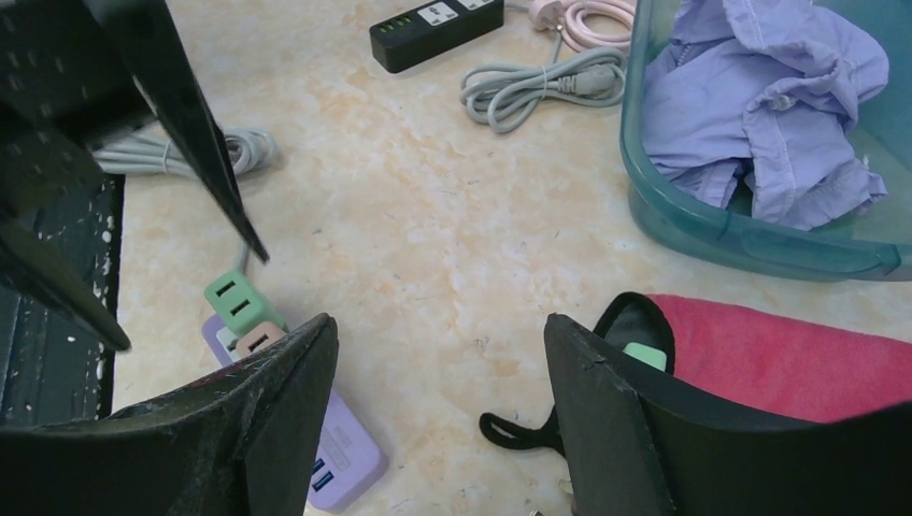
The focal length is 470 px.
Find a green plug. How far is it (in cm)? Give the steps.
Location: (242, 306)
Opposite edges: (226, 326), (261, 296)
Span in pixels = √((261 - 226)² + (326 - 296)²) = 46 px
Actual span ≈ 2.6 cm
Depth = focal length × actual span / span in pixels = 470 × 2.6 / 46 = 26.6 cm
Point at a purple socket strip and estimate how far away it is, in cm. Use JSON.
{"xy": [350, 464], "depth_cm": 27.7}
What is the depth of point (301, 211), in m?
0.413
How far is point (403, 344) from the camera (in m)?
0.348
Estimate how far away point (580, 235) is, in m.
0.395
